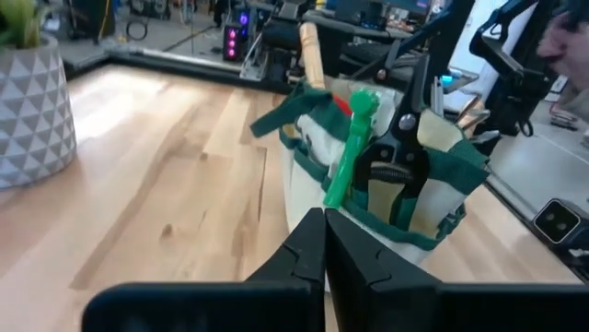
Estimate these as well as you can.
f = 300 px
Depth comparison of the green spray bottle at <351, 147> and point <209, 150>: the farther is point <209, 150>.
The camera is separated from point <265, 100> by 25 inches.
Measured from the camera, the farther of point <33, 80> and point <363, 242> is point <33, 80>.
The distance from the camera to point <60, 231> is 10 inches.
Point <160, 268> sits 9 inches from the camera.
Point <65, 122> has a depth from the camera of 12 inches.
As the crow flies, point <65, 122> to the green spray bottle at <351, 147> is 12 inches.
